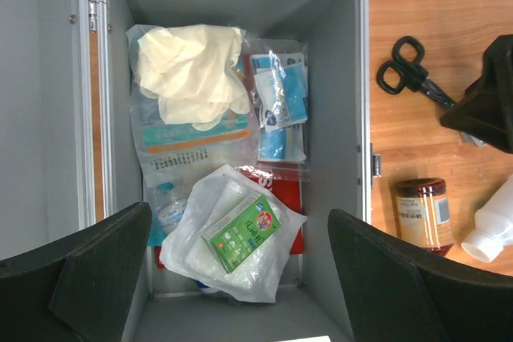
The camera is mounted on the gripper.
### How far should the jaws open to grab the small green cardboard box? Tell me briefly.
About 35 millimetres, judging by the image.

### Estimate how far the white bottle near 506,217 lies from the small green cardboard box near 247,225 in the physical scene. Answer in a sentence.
They're about 267 millimetres apart.

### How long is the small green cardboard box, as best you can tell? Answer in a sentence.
My estimate is 55 millimetres.

